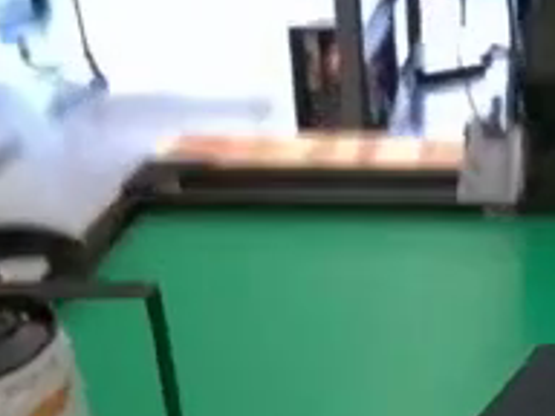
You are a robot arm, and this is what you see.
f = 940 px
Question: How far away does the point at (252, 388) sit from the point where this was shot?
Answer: The point at (252, 388) sits about 61.7 centimeters away.

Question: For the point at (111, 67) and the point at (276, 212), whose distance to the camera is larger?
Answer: The point at (111, 67) is farther.

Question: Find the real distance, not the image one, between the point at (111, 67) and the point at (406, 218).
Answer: Looks like 307.3 centimeters.

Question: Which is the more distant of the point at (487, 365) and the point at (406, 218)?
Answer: The point at (406, 218), I'd say.

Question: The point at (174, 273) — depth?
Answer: Close to 77.3 centimeters.

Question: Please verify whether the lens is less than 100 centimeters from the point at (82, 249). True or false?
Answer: True.

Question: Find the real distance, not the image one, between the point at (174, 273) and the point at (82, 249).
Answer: My estimate is 7.0 centimeters.

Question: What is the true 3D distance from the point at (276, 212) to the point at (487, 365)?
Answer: The distance is about 30.5 centimeters.

